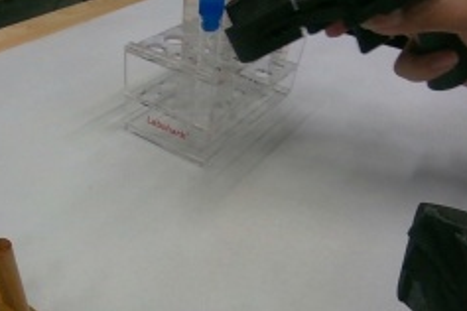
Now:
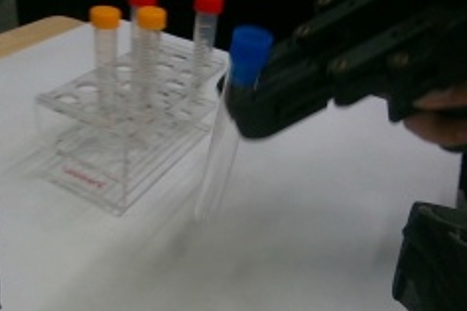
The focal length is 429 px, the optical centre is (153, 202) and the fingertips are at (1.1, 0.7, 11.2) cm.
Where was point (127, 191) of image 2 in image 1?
[211, 142]
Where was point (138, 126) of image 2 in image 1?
[228, 74]
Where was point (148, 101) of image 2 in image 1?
[234, 54]
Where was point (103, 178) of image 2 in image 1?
[187, 128]
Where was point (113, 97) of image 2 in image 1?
[200, 48]
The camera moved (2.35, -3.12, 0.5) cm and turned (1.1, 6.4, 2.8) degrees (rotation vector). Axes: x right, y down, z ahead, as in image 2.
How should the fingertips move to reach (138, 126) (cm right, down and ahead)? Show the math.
In image 1: (228, 74)
Lens distortion: small
Corrected for the turn = (228, 74) rotated by (-1.1, -6.4, -2.8) degrees = (173, 82)
Shift in y = 82 - 126 = -44 px
Pixels from centre = 82 - 202 = -120 px
Depth = (focal length × move down - pixels from centre × move ahead) / shift = (429 × (-3.12) - (-120) × 0.5) / (-44) = (-1338.48 - (-60)) / (-44) = -1278.48 / (-44) = 29.1 cm
Right of the camera = (x - centre x) × depth / focal length = (138 - 153) × 29.1 / 429 = -1.0 cm
Down from the camera = (y - centre y) × depth / focal length = (126 - 202) × 29.1 / 429 = -5.2 cm
From the fingertips = (right, down, depth) - fingertips = (-1.0, -5.2, 29.1) - (1.1, 0.7, 11.2) = (-2.1, -5.9, 17.9) cm
Between the fingers? no
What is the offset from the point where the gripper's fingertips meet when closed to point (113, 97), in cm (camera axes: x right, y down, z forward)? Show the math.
In image 1: (200, 48)
Lens distortion: small
Corrected for the turn = (200, 48) rotated by (-1.1, -6.4, -2.8) degrees = (144, 57)
Shift in y = 57 - 97 = -40 px
Pixels from centre = 57 - 202 = -145 px
Depth = (focal length × move down - pixels from centre × move ahead) / shift = (429 × (-3.12) - (-145) × 0.5) / (-40) = (-1338.48 - (-72.5)) / (-40) = -1265.98 / (-40) = 31.6 cm
Right of the camera = (x - centre x) × depth / focal length = (113 - 153) × 31.6 / 429 = -2.9 cm
Down from the camera = (y - centre y) × depth / focal length = (97 - 202) × 31.6 / 429 = -7.7 cm
From the fingertips = (right, down, depth) - fingertips = (-2.9, -7.7, 31.6) - (1.1, 0.7, 11.2) = (-4.0, -8.4, 20.4) cm
Between the fingers? no
